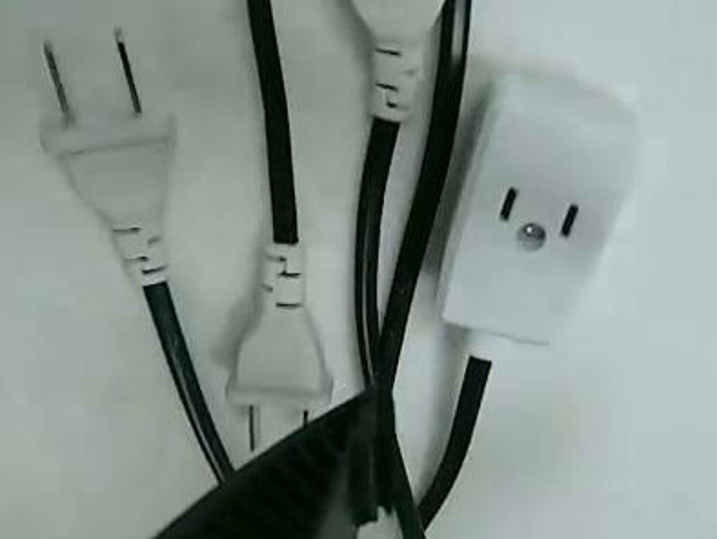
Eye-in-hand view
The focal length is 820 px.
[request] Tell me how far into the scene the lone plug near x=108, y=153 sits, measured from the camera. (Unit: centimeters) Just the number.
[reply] 18.5
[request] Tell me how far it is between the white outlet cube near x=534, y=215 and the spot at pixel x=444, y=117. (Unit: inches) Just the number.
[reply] 1.0
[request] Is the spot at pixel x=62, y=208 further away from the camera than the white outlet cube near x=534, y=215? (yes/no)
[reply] yes
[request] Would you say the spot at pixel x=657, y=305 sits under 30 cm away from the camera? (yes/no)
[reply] yes
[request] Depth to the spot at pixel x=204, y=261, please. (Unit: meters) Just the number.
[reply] 0.193
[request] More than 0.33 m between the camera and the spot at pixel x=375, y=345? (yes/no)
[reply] no
